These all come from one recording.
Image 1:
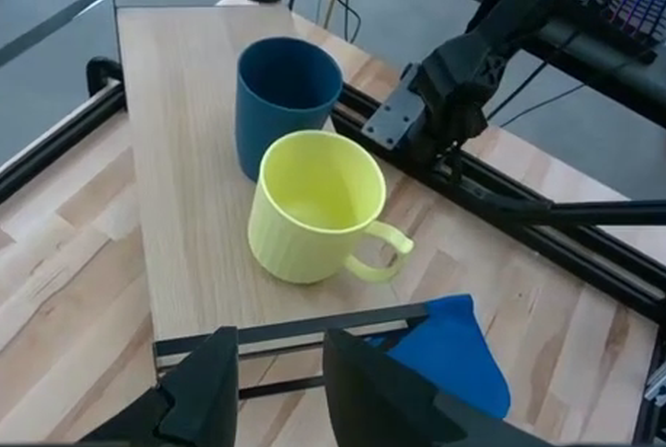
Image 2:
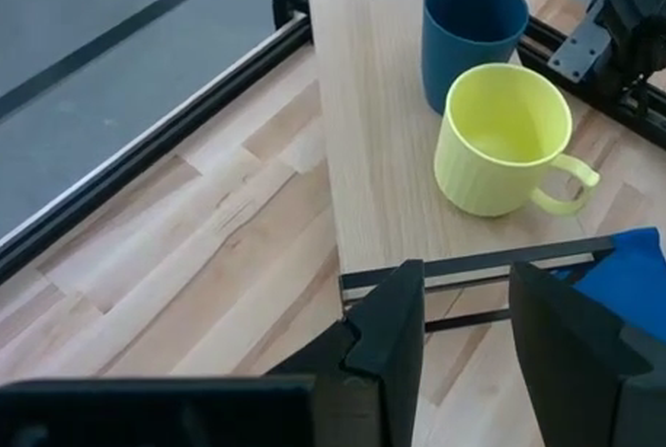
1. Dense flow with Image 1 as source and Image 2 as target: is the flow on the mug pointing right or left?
Right
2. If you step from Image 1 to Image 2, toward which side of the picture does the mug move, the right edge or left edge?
Right edge
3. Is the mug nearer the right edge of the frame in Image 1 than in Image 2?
No
